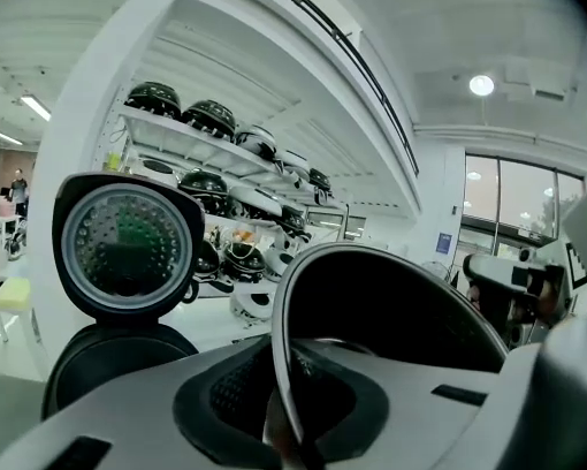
Give an estimate of the distance between the surface at (390, 233) and the surface at (390, 151).

9.9 ft

Can you tell me which is farther away, the surface at (390, 151) or the surface at (390, 233)?

the surface at (390, 233)

which one closer to camera, the surface at (410, 146) or the surface at (226, 338)?

the surface at (226, 338)

